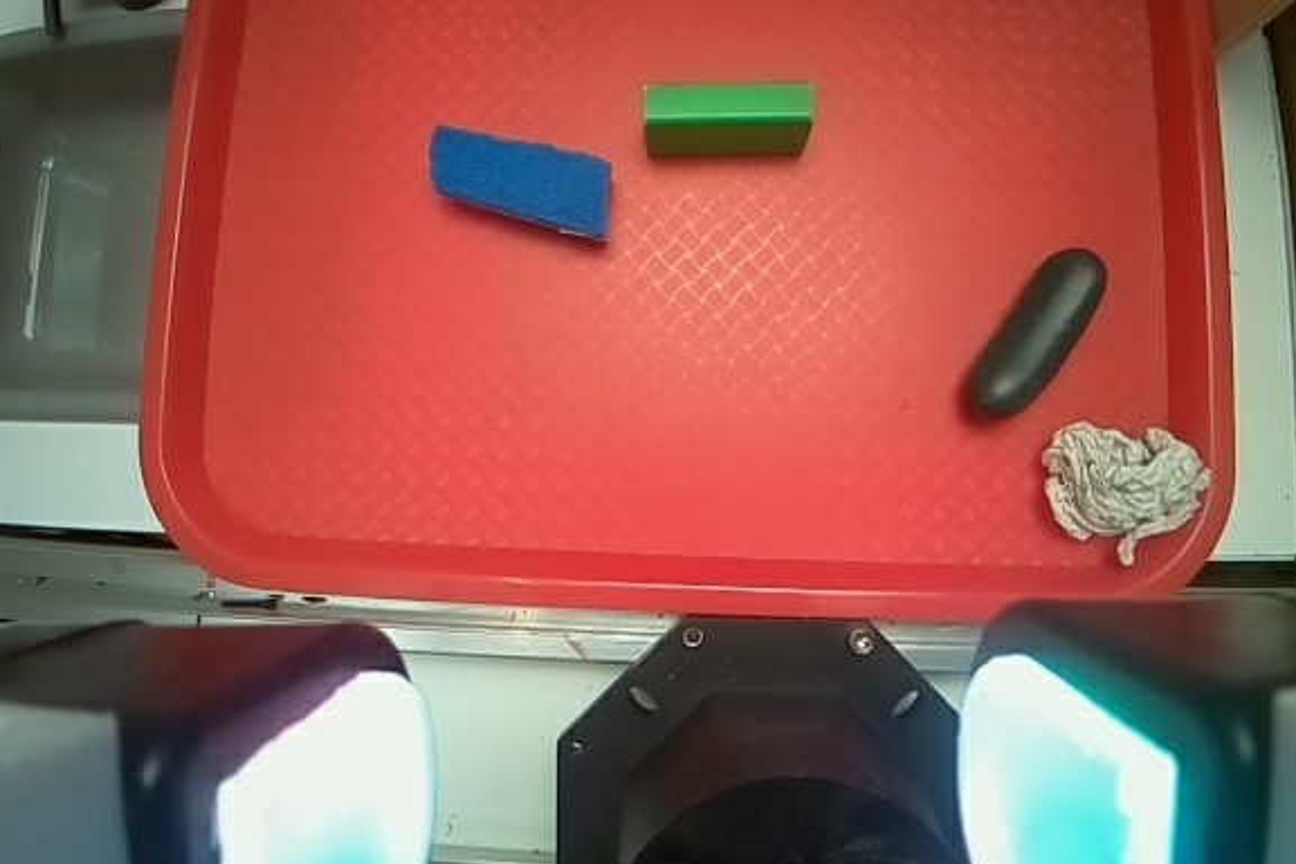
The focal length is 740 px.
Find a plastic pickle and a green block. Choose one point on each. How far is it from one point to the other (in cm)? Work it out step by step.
Plastic pickle: at (1036, 333), depth ≈ 26.2 cm
Green block: at (728, 120), depth ≈ 26.5 cm
Gap in the image plane ≈ 13.5 cm
Depth gap = 26.5 - 26.2 = 0.3 cm
Distance = sqrt(gap in the image plane^2 + depth gap^2) = sqrt(13.5^2 + 0.3^2) = 13.5 cm
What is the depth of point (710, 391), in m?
0.28
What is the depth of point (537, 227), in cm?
28.6
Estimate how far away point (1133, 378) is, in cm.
28.0
